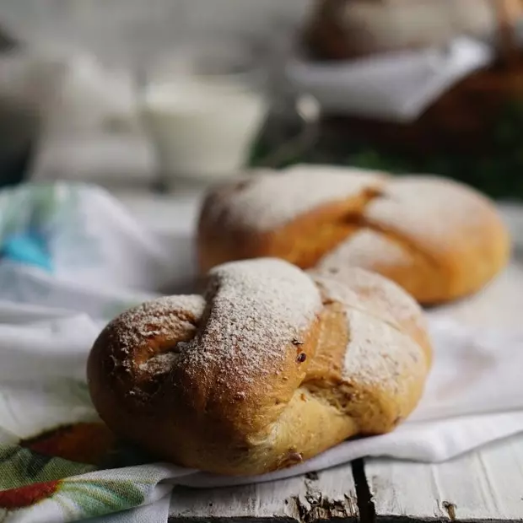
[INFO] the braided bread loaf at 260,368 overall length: 16 cm.
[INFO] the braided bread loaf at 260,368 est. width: 9 cm.
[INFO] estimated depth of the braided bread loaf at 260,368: 53 cm.
